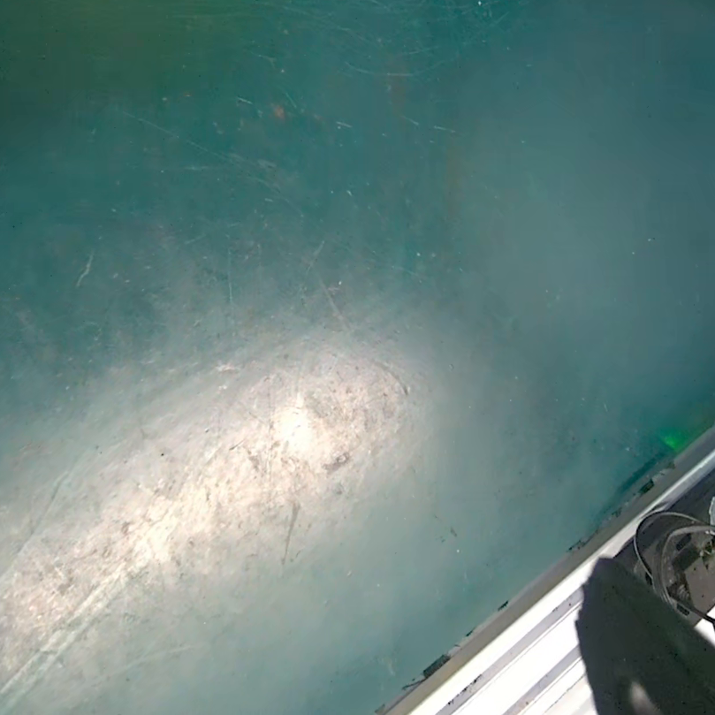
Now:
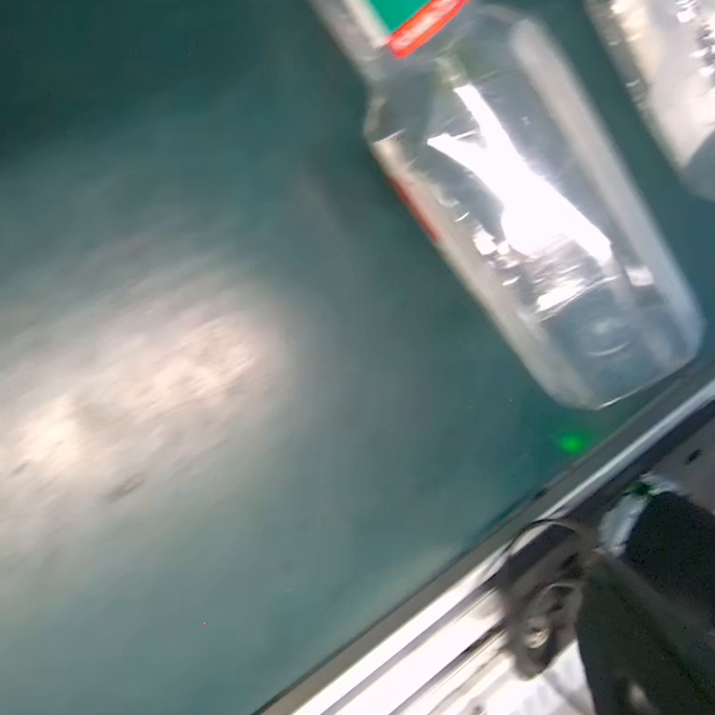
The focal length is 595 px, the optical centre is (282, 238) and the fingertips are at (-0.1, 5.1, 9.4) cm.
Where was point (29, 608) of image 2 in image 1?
[281, 550]
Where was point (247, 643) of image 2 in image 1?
[429, 595]
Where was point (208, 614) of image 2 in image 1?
[398, 568]
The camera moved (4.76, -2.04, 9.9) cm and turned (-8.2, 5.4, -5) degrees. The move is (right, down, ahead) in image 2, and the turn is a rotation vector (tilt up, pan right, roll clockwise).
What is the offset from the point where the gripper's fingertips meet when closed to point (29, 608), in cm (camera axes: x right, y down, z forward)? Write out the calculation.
Match in image 1: (281, 550)
Lens distortion: small
Without the rotation = (281, 550) rotated by (8.2, -5.4, 5) degrees = (204, 446)
Shift in x = 204 - 29 = 175 px
Pixels from centre = 204 - 282 = -78 px
Depth = (focal length * move right - pixels from centre * move ahead) / shift = (595 * 4.76 - (-78) * 9.9) / 175 = (2832.2 - (-772.2)) / 175 = 3604.4 / 175 = 20.6 cm
Right of the camera ≈ -8.7 cm
Down from the camera ≈ 11.9 cm
Offset = (right, down, depth) - fingertips = (-8.7, 11.9, 20.6) - (-0.1, 5.1, 9.4) = (-8.6, 6.8, 11.2) cm
Is that point where the fingertips would close? no
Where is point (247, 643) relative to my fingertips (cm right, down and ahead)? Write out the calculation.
Match in image 1: (429, 595)
Lens distortion: small
Without the rotation = (429, 595) rotated by (8.2, -5.4, 5) degrees = (337, 491)
Shift in y = 491 - 643 = -152 px
Pixels from centre = 491 - 238 = 253 px
Depth = (focal length * move down - pixels from centre * move ahead) / shift = (595 * (-2.04) - 253 * 9.9) / (-152) = (-1213.8 - 2504.7) / (-152) = -3718.5 / (-152) = 24.5 cm
Right of the camera ≈ -1.4 cm
Down from the camera ≈ 15.6 cm
Offset = (right, down, depth) - fingertips = (-1.4, 15.6, 24.5) - (-0.1, 5.1, 9.4) = (-1.3, 10.5, 15.1) cm
Is that point where the fingertips would close? no
